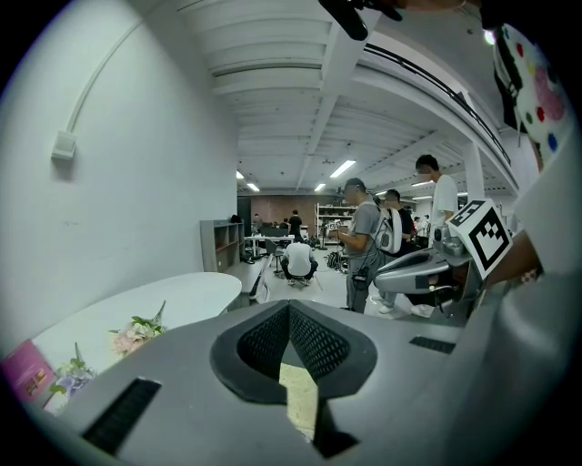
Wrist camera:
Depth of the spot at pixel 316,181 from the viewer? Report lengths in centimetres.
Roughly 443.7 centimetres.

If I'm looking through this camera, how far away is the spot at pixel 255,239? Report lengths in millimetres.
Roughly 3889 millimetres from the viewpoint.

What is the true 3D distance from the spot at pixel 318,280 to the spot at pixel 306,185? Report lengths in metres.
Approximately 3.182 metres.

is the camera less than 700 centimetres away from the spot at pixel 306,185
Yes

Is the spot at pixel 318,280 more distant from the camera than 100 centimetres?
Yes

